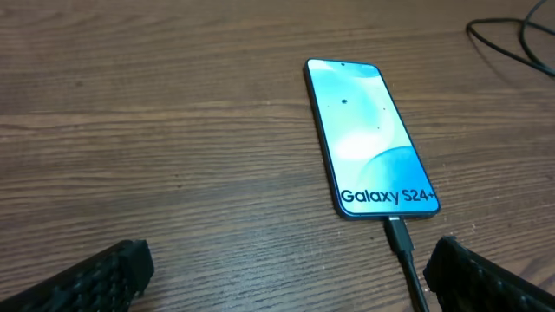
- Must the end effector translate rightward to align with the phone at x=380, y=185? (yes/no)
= Yes
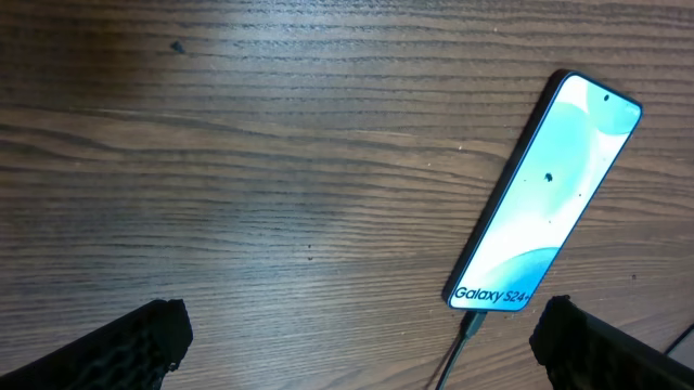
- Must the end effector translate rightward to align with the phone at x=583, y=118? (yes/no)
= Yes
